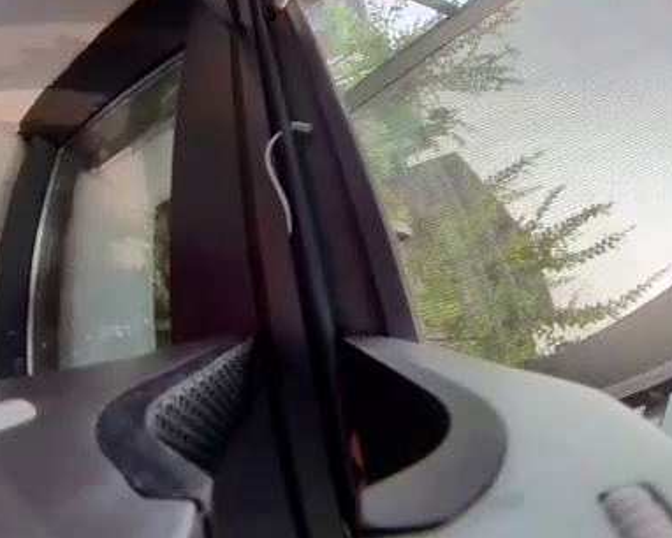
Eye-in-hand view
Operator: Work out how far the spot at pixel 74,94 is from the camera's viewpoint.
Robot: 0.298 metres
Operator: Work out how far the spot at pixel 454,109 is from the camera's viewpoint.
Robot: 0.412 metres
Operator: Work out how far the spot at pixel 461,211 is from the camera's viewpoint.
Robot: 0.431 metres
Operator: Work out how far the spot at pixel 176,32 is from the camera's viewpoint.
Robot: 0.281 metres
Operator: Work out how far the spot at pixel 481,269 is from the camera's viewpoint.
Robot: 0.423 metres
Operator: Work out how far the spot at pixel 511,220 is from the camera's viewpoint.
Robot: 0.389 metres
